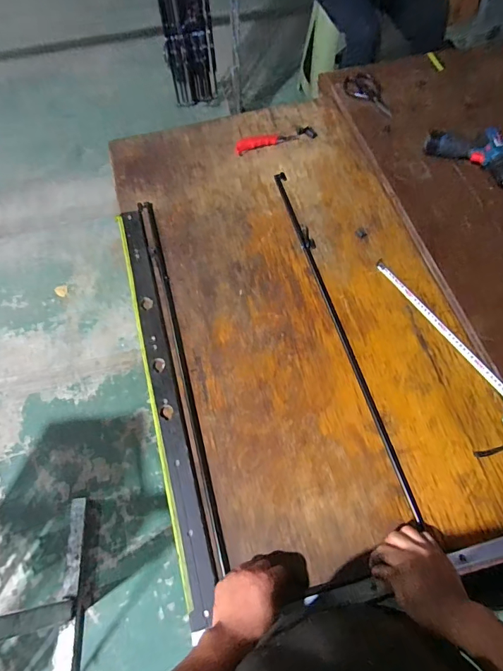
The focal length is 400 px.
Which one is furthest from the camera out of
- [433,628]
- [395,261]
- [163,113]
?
[163,113]

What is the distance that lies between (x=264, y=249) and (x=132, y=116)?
194.6cm

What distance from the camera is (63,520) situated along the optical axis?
1.37m

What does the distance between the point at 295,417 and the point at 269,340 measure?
0.17 m

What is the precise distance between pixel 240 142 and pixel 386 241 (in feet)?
1.54

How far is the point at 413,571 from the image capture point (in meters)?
0.52

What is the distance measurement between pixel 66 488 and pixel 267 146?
1.31m

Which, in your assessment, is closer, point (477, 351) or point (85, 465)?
point (477, 351)

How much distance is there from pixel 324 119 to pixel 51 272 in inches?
53.85

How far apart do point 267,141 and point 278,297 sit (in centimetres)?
48.0

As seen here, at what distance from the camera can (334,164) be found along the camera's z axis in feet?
3.50

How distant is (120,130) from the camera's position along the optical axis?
7.614 ft

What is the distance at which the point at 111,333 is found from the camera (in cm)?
169.9

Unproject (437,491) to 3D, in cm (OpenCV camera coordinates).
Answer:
(32.0, 26.9, 66.5)

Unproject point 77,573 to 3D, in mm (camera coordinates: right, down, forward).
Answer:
(-569, 779, 1234)

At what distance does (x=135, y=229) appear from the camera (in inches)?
37.63

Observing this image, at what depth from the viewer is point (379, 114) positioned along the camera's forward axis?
1.14 metres

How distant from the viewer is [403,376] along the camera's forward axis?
77.0cm

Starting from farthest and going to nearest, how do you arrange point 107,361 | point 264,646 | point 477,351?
point 107,361 > point 477,351 > point 264,646

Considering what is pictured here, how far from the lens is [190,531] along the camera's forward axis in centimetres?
64.2

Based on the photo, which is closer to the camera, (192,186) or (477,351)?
(477,351)

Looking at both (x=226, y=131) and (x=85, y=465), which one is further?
(x=85, y=465)

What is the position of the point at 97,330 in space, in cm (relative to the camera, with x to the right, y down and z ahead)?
(-66.2, -1.7, 170.4)
